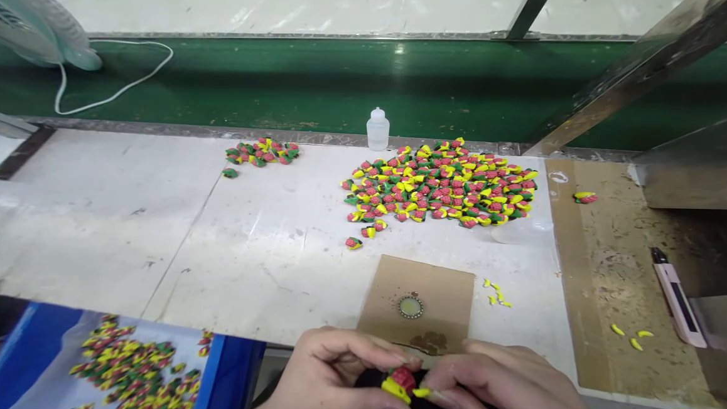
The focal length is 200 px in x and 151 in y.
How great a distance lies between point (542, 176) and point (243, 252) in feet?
1.63

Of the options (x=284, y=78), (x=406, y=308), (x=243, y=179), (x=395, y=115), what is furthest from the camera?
(x=284, y=78)

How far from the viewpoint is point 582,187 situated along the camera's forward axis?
0.965ft

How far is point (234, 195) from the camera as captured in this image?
34.9 cm

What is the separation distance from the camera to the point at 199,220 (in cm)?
33.7

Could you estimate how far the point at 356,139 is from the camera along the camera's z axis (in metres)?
0.38

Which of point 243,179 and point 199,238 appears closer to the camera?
point 199,238

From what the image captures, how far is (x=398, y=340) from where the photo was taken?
220 millimetres

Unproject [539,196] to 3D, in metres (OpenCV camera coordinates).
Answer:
(0.271, -0.016, 0.293)

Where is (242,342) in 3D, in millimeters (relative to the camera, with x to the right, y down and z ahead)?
(-225, 342, 359)

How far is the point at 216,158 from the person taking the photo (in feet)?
1.27

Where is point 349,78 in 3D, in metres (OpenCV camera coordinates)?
(-0.028, -0.367, 0.455)

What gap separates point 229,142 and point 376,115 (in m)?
0.30

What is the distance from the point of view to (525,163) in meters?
0.32

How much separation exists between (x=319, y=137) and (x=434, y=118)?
0.23 metres

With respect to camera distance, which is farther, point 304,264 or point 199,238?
point 199,238

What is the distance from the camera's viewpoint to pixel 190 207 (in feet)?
1.15

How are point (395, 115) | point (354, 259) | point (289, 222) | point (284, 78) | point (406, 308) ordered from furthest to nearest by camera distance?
point (284, 78), point (395, 115), point (289, 222), point (354, 259), point (406, 308)

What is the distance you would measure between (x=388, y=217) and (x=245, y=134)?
35.8 centimetres

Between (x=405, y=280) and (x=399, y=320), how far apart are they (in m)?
0.06

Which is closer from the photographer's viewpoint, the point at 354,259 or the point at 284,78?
the point at 354,259

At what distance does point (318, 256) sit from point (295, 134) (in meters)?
0.31

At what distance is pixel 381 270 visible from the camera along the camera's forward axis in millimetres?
260
